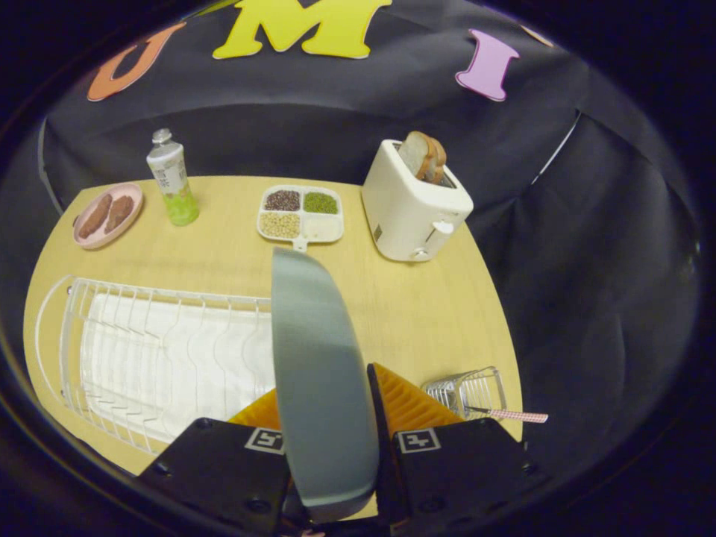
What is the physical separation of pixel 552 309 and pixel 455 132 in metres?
0.707

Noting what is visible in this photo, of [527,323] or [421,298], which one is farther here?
[527,323]

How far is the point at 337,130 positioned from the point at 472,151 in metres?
0.378

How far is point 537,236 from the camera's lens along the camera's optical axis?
675 millimetres

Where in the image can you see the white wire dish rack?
[163, 350]

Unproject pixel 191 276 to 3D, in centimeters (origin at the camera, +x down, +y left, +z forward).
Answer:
(1.2, 27.1, 32.3)

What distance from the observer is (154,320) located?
0.826 ft

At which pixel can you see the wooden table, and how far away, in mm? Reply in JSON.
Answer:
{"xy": [417, 306], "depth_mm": 422}

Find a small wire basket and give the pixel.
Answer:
(465, 391)

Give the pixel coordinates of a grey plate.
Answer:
(316, 373)

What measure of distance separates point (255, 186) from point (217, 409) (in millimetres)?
539

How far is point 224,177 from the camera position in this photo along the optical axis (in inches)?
20.32

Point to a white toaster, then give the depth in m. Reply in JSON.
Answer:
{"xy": [413, 212], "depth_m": 0.354}

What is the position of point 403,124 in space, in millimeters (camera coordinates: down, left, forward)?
(-405, -115, 476)

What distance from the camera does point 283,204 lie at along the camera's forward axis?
480 millimetres

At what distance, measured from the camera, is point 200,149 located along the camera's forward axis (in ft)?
1.405

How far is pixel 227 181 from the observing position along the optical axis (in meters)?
0.508

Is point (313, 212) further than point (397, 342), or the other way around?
point (313, 212)

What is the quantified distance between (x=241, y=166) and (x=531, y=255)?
3.222ft

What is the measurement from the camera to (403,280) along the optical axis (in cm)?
45.4

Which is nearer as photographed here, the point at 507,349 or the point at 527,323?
the point at 507,349

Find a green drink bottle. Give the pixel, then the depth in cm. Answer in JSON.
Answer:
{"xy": [173, 183], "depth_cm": 28.3}

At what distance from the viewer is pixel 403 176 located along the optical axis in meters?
0.346
